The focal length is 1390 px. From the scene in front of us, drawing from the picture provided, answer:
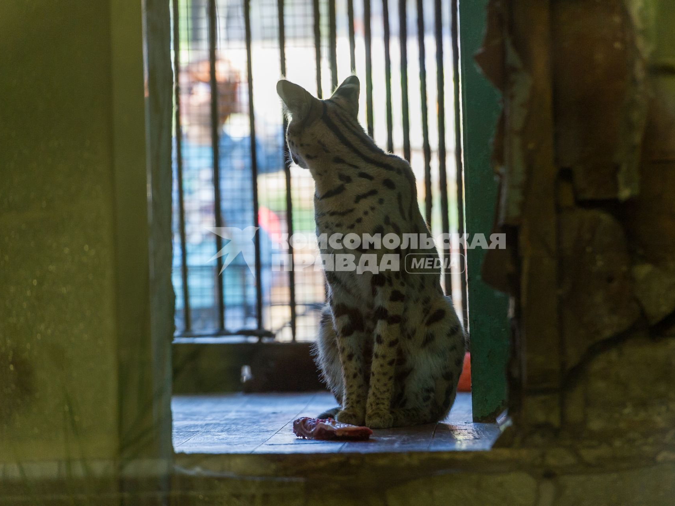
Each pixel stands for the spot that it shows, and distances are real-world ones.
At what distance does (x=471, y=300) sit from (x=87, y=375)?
286 centimetres

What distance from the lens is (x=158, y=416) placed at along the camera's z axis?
4.87 metres

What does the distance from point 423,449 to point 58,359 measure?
4.43 feet

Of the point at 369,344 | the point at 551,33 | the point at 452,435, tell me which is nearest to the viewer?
the point at 551,33

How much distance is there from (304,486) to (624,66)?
183 cm

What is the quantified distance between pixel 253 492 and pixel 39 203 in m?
1.28

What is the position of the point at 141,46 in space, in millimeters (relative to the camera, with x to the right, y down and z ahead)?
(-688, -727, 4899)

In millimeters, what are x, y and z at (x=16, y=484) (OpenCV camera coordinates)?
(-1126, 813, 4892)

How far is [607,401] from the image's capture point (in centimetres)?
477

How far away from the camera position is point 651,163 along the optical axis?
4.76m

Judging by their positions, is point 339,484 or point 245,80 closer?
point 339,484

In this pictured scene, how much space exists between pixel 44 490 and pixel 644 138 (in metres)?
2.41

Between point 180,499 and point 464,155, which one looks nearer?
point 180,499

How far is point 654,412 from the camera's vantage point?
474 cm

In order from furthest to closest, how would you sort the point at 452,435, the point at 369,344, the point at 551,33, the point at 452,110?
the point at 452,110 → the point at 369,344 → the point at 452,435 → the point at 551,33

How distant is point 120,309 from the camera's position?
4.89 meters

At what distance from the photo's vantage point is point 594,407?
4.77 meters

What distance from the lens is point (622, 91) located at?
15.4 ft

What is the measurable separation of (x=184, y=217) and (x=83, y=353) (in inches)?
268

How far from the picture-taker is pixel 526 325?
475 cm

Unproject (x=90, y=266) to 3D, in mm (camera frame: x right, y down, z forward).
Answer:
(-874, 46, 4940)

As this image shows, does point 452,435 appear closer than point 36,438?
No

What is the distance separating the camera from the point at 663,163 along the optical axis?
4.75 metres
